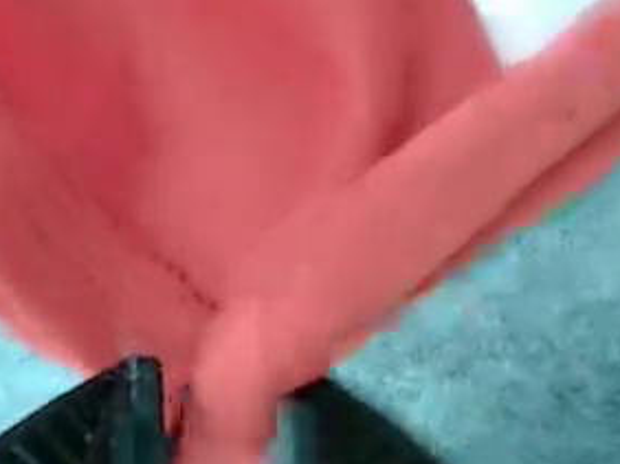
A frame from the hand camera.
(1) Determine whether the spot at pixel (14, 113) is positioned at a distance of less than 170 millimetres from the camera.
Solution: yes
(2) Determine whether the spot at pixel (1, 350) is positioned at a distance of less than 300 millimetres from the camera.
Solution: yes
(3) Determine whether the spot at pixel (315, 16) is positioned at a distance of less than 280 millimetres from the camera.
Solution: yes
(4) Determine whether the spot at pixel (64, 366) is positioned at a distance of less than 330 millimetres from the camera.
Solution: yes
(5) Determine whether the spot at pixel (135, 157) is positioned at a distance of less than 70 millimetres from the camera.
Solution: no
